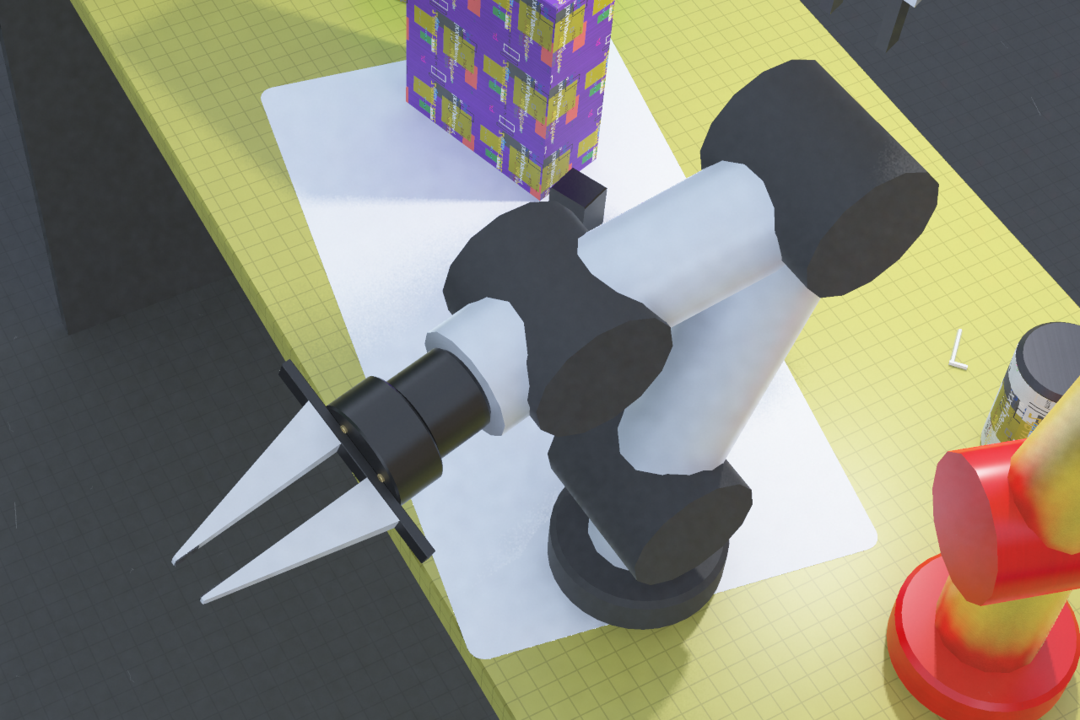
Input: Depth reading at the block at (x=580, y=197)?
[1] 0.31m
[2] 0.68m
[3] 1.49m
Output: [3] 1.49m
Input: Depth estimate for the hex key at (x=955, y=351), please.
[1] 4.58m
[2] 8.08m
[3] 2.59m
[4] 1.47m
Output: [4] 1.47m
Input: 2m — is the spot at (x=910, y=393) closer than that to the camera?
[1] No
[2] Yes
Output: [2] Yes
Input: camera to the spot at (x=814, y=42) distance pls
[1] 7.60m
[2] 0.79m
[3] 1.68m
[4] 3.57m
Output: [3] 1.68m
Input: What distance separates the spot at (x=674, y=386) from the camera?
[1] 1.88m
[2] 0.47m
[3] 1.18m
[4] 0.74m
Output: [3] 1.18m
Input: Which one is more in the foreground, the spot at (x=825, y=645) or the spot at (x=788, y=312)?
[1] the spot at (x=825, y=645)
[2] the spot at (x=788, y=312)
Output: [2] the spot at (x=788, y=312)
